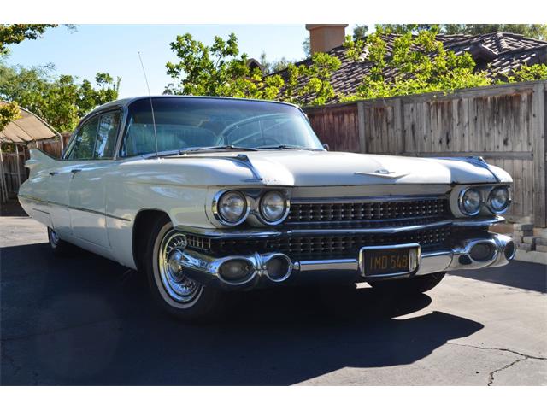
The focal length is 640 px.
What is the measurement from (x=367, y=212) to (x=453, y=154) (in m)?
4.95

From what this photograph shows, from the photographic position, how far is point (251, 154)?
4.61 m

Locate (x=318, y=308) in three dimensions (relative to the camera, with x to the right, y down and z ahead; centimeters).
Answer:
(33, 77, 479)

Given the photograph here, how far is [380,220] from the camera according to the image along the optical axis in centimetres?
419

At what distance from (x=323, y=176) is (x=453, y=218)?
1.12 metres

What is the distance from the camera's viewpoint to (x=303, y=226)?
3990 millimetres

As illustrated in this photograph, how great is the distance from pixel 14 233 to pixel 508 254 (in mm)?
7809

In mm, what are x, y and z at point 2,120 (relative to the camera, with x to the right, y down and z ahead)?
(-6861, -2157, 16297)

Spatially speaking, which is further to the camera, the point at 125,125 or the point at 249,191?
the point at 125,125

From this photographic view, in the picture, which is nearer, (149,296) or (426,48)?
(149,296)

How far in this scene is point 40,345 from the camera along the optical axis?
4.07 meters

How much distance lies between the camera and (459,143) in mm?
8570

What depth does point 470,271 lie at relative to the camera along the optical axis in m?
6.50

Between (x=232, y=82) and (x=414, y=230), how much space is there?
47.5 feet

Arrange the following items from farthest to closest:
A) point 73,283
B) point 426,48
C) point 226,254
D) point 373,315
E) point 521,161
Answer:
1. point 426,48
2. point 521,161
3. point 73,283
4. point 373,315
5. point 226,254

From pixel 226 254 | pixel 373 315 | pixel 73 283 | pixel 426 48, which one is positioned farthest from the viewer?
pixel 426 48

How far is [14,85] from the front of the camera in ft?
114

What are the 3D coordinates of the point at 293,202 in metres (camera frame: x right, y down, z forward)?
(0.12, -0.01, 3.97)

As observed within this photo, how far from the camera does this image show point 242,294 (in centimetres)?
482

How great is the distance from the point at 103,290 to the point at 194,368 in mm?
2271

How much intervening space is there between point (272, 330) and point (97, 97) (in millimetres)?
23905

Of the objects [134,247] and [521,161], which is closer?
[134,247]

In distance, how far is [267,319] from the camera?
4.52 meters
